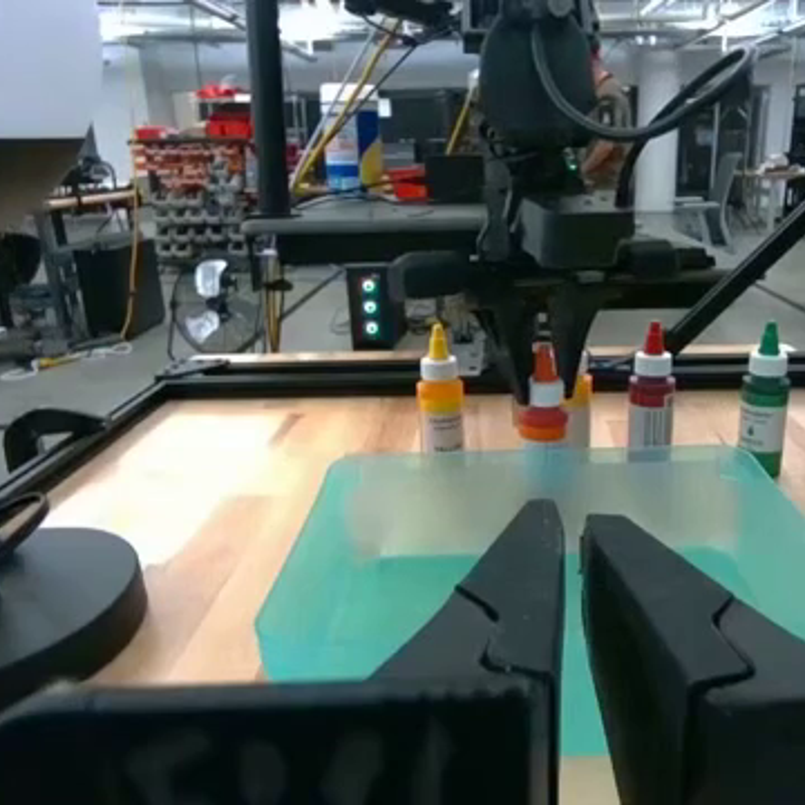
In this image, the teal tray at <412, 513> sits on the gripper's left.
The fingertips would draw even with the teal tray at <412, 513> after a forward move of 0.32 meters.
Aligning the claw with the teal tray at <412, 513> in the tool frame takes 0.08 meters left and 0.17 meters down.
